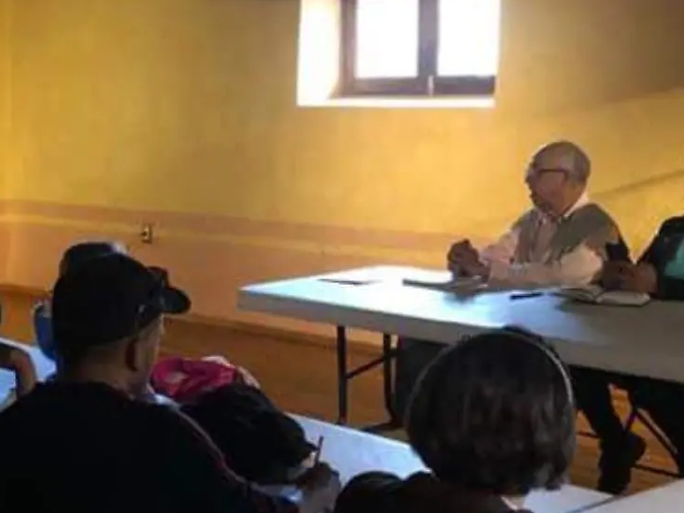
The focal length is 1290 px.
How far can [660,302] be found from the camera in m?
3.83

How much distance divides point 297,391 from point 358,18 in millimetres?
2121

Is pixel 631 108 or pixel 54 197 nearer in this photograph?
pixel 631 108

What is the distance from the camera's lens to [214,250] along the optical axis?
718cm

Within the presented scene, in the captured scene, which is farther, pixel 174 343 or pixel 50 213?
pixel 50 213

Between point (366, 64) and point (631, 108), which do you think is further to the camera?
point (366, 64)

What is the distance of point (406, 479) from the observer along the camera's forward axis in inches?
53.3

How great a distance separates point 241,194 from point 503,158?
65.8 inches

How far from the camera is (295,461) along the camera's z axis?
2020 millimetres

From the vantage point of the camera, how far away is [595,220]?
13.8ft

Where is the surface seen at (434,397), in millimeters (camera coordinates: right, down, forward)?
(98, 151, 1375)

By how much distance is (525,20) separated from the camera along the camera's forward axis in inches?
230

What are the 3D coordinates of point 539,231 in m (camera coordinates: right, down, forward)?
(0.64, -0.08, 4.30)

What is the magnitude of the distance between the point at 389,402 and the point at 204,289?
102 inches

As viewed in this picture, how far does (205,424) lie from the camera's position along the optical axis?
6.71 feet

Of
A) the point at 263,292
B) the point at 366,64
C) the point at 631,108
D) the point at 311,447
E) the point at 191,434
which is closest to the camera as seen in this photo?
the point at 191,434

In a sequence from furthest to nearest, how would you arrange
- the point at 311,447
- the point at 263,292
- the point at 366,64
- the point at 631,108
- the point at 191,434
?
1. the point at 366,64
2. the point at 631,108
3. the point at 263,292
4. the point at 311,447
5. the point at 191,434

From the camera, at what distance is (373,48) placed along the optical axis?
6.65 metres

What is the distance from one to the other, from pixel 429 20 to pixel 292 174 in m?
1.07

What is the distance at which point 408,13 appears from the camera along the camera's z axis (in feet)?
21.3

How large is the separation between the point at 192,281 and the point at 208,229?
331mm

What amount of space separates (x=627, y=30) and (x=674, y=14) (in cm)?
21

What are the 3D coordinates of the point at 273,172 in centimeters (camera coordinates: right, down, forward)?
(-37, -45, 688)
